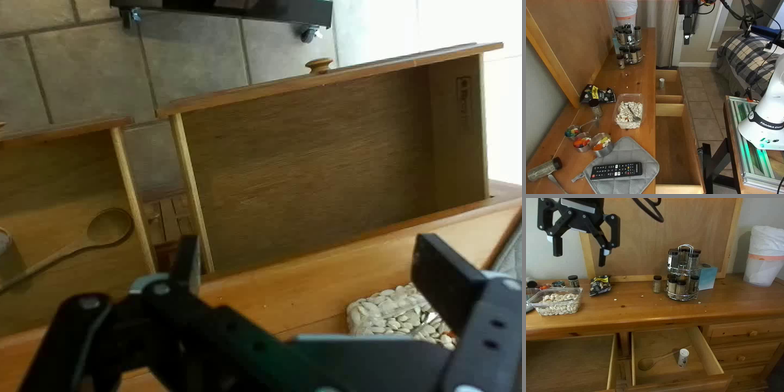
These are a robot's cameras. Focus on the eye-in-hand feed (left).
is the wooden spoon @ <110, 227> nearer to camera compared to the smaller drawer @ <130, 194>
nope

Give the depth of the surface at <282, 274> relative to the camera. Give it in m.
about 0.486 metres

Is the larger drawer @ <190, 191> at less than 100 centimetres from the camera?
yep

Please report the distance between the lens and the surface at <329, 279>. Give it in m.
about 0.507 metres

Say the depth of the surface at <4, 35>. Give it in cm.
about 104.4 centimetres

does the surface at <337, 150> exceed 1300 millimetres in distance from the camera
nope

